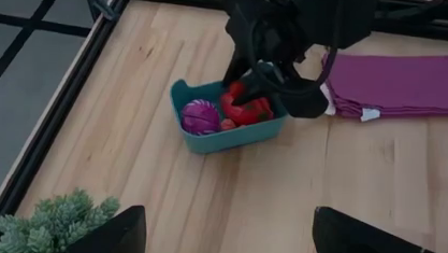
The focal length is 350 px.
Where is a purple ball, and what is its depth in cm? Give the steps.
Position in the image: (200, 116)
Edge pixels: (180, 118), (219, 115)
Apparent size = sqrt((219 - 180)^2 + (118 - 115)^2) = 39 px
Real size: about 5.2 cm
Depth = focal length * real size / apparent size = 350 * 5.2 / 39 = 46.7 cm
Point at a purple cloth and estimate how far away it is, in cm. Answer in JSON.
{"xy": [405, 84], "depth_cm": 52.2}
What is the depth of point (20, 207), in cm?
45.3
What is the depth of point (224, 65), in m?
0.569
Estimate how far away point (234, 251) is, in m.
0.418
